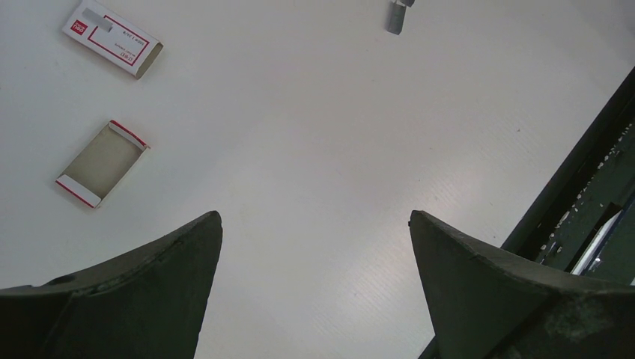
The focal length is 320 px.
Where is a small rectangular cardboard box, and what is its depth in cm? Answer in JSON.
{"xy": [96, 26], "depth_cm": 27.7}
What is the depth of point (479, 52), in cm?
37.2
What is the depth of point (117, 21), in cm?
28.1
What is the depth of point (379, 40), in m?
0.346
